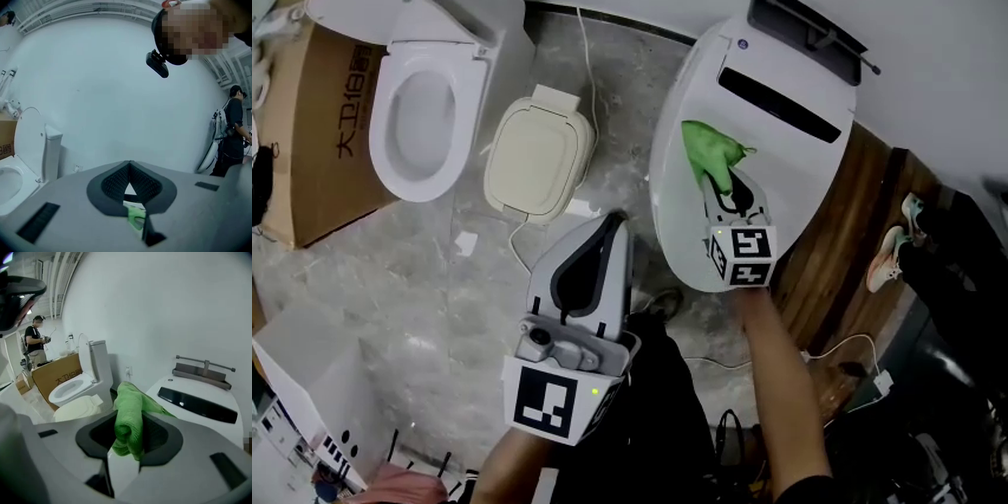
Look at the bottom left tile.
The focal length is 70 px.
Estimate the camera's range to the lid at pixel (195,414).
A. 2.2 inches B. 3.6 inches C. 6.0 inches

C.

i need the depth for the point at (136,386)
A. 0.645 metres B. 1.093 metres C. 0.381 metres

A.

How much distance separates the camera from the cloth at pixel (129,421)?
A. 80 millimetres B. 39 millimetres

A.

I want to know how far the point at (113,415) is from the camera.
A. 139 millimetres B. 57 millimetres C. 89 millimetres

C.

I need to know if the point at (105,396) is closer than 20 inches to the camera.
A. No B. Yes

A.

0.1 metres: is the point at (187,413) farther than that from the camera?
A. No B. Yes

B.

